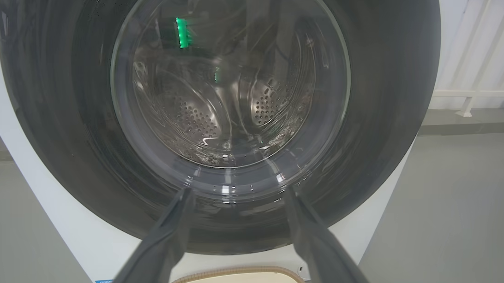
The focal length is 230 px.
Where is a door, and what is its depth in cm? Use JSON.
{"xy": [389, 144], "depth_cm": 29.9}
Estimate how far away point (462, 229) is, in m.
0.667
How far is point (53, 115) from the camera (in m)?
0.239
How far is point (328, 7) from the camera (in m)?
0.227
